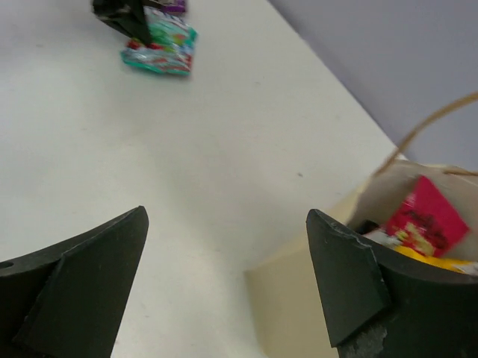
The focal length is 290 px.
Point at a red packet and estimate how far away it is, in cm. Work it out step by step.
Pixel: (429, 227)
Edge pixels: (412, 248), (447, 200)
Span in pixels = √((447 - 412)² + (248 - 200)²) = 59 px
Real span ≈ 5.4 cm
Distance from the camera = focal length · real span / span in pixels = 290 · 5.4 / 59 = 26.5 cm
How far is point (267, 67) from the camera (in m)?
0.61
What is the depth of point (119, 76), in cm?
53.9
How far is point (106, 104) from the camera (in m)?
0.51
